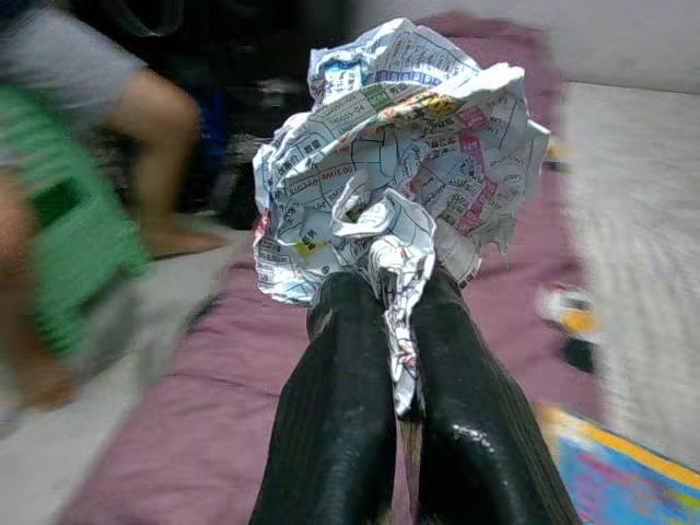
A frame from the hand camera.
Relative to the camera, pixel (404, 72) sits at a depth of one hundred one millimetres.
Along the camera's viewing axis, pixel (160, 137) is nine hundred three millimetres out.
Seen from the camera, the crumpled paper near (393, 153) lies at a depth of one hundred one millimetres.
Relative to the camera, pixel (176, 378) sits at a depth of four hundred thirty-seven millimetres.
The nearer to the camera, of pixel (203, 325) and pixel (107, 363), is pixel (203, 325).
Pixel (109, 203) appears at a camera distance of nine hundred ninety-nine millimetres.
